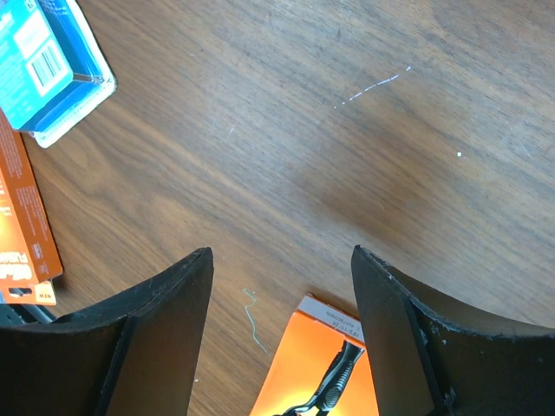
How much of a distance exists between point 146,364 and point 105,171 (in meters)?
0.23

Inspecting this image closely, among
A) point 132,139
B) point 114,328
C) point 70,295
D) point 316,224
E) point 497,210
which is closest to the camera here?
point 114,328

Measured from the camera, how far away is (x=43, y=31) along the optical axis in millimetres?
227

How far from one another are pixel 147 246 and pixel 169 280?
0.607 ft

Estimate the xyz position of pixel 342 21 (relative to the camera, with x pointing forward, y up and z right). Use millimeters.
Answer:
(183, 104, 32)

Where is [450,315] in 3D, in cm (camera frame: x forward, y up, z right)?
(7.6, -2.3, 3.7)

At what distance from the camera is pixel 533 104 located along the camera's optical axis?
0.16m

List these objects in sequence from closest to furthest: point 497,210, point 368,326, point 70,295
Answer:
point 368,326 < point 497,210 < point 70,295

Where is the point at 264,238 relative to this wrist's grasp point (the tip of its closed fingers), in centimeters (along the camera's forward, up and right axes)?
(8.4, 0.1, -1.2)

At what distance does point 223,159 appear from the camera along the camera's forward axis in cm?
22.9

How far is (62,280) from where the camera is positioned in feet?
1.05

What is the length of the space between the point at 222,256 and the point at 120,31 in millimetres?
171

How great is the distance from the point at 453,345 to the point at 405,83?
15.5cm

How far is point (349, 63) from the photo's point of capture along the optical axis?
18.7 centimetres

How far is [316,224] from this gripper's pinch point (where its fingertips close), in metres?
0.07

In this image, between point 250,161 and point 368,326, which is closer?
point 368,326

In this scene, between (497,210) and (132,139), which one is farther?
(132,139)

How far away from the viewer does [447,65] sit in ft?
0.56

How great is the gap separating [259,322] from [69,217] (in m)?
0.19

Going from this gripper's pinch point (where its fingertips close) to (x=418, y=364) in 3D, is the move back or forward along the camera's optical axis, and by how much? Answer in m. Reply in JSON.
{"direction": "back", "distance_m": 0.072}

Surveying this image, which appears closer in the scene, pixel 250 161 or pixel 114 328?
pixel 114 328

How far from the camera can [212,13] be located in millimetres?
207

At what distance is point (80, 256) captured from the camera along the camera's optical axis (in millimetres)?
304

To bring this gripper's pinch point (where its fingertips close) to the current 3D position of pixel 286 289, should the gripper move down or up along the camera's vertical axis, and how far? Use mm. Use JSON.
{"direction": "down", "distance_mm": 35}

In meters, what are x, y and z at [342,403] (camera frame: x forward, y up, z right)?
(0.218, -0.122, 0.038)

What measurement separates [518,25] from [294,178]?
13.5 cm

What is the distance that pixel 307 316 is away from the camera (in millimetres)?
210
